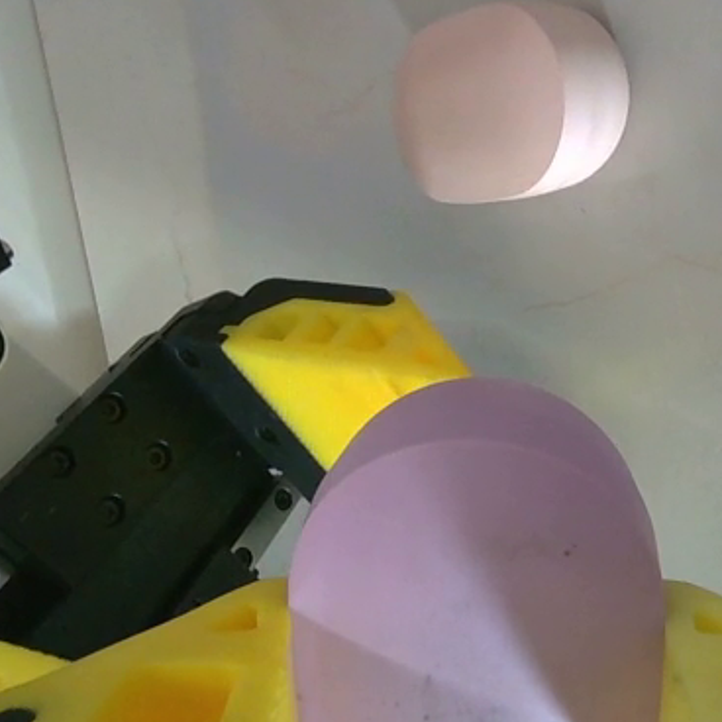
1. Width across the pale pink oval case at (x=511, y=91), please. Measure in mm. Return JSON.
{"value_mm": 37}
2. please estimate depth for the pale pink oval case at (x=511, y=91)
Measure in mm. Return JSON.
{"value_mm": 154}
